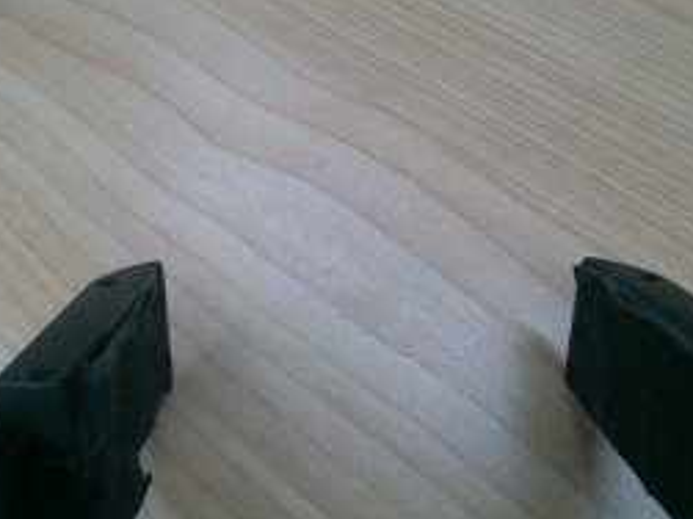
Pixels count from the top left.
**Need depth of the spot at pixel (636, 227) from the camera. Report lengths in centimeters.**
12.3 cm

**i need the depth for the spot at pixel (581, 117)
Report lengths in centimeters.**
13.7 cm

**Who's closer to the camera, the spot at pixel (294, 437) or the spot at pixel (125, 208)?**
The spot at pixel (294, 437)

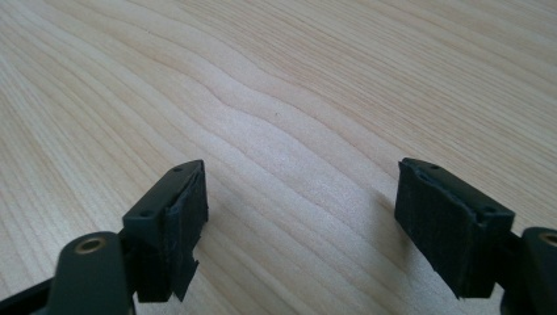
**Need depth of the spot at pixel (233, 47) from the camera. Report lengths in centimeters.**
14.9 cm

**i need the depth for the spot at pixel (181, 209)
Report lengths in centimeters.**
6.8 cm

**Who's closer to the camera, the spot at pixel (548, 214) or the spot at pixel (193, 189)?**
The spot at pixel (193, 189)

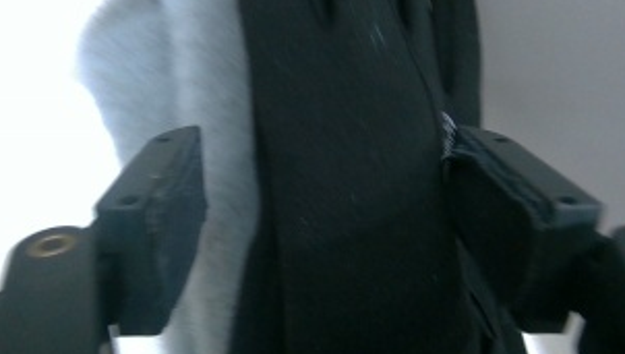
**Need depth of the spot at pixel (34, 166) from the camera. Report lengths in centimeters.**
16.9 cm

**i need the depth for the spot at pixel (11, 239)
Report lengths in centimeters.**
16.2 cm

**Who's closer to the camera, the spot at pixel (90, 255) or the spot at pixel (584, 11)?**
The spot at pixel (90, 255)

